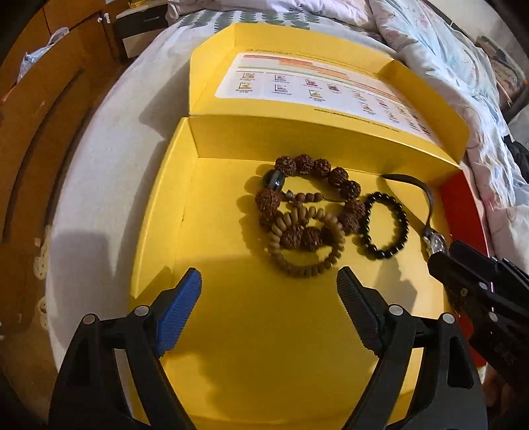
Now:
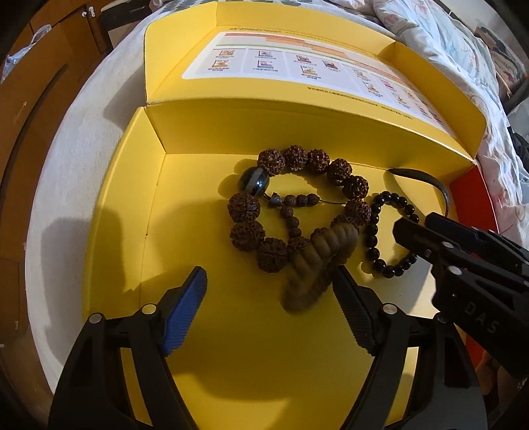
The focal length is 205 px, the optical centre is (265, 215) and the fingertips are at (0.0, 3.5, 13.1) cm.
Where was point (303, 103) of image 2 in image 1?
[310, 121]
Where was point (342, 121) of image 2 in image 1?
[341, 135]
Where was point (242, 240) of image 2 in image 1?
[264, 224]
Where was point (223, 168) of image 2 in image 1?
[246, 171]
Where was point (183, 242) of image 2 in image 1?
[215, 228]
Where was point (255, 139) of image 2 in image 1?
[271, 148]
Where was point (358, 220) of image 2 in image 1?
[356, 215]
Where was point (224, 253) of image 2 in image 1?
[249, 235]
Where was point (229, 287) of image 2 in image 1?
[252, 264]
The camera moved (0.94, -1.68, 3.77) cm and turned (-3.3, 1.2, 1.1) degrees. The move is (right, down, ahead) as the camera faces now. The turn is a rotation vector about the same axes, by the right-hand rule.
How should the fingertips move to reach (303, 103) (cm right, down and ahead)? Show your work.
Same point in image 1: (310, 121)
Lens distortion: too large to triangulate
Depth ≈ 11.3 cm
Right of the camera ≈ 2.4 cm
Down from the camera ≈ -7.1 cm
Offset = (right, down, depth) - fingertips = (2.4, -7.1, 11.3) - (0.0, 3.5, 13.1) = (2.4, -10.6, -1.8) cm
Is that point where the fingertips would close? no
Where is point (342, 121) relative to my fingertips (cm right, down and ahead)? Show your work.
Same point in image 1: (341, 135)
Lens distortion: too large to triangulate
Depth ≈ 12.4 cm
Right of the camera ≈ 5.3 cm
Down from the camera ≈ -6.5 cm
Offset = (right, down, depth) - fingertips = (5.3, -6.5, 12.4) - (0.0, 3.5, 13.1) = (5.3, -10.0, -0.7) cm
Is that point where the fingertips would close? no
